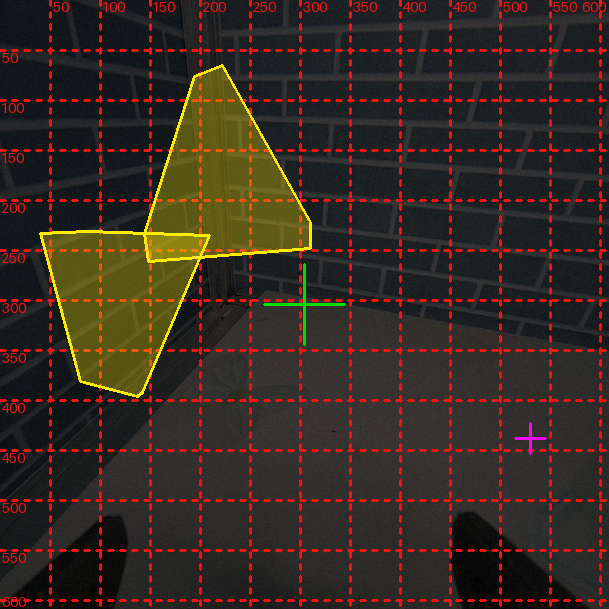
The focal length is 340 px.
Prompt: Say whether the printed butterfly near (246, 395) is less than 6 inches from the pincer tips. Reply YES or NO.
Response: NO.

